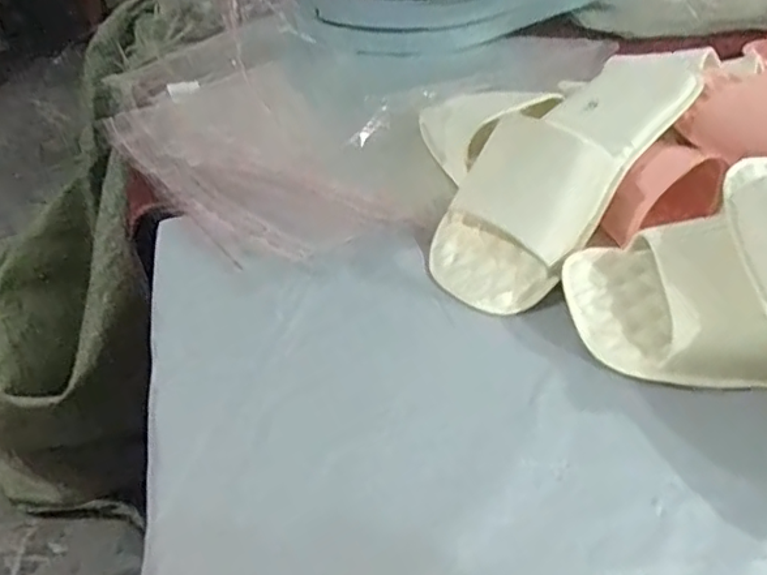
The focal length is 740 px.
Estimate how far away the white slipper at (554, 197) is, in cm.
55.8
